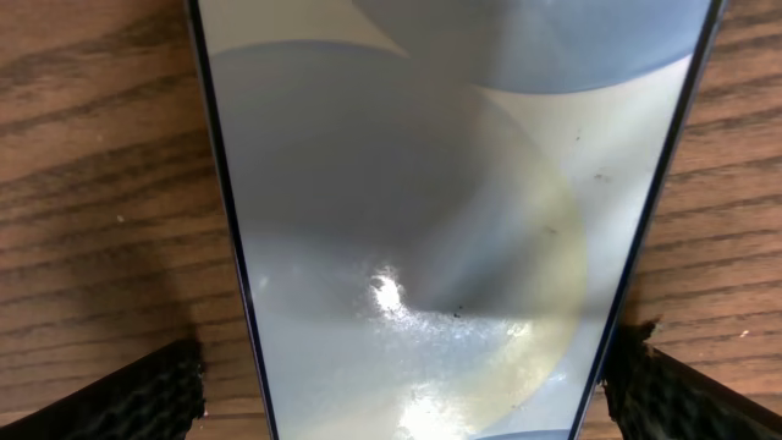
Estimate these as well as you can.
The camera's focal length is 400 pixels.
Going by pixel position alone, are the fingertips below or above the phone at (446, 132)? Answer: Below.
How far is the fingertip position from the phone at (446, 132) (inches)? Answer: 2.3 inches.
